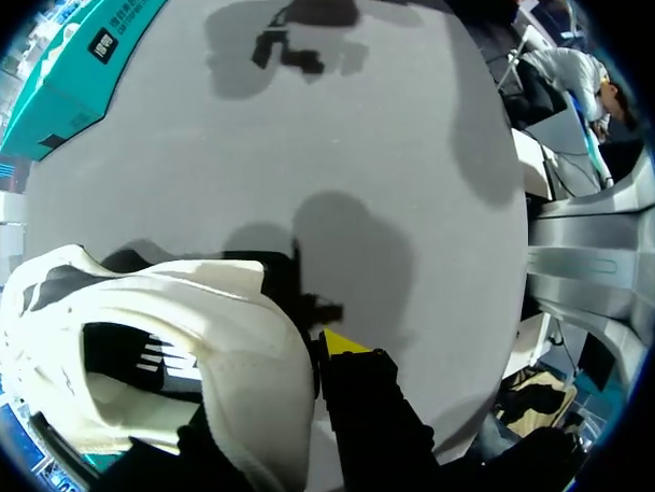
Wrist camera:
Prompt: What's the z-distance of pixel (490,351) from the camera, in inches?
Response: Roughly 9.2 inches.

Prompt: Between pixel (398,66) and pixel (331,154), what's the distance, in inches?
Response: Roughly 6.4 inches.

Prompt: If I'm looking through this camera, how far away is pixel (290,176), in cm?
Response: Roughly 20.1 centimeters.

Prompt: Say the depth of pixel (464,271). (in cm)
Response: Roughly 22.4 centimeters.

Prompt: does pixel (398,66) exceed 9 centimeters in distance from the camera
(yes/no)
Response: Yes.

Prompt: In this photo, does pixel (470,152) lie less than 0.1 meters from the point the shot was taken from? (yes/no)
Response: No.

